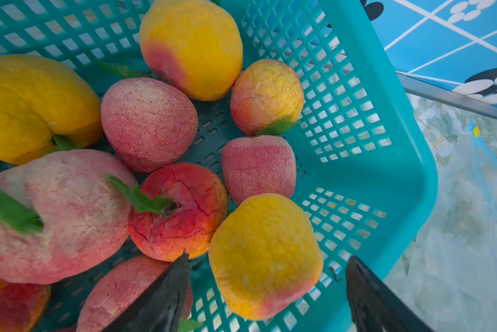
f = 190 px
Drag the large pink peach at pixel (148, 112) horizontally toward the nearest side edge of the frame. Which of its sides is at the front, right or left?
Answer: left
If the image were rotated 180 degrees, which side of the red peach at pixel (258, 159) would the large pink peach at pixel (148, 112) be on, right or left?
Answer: right
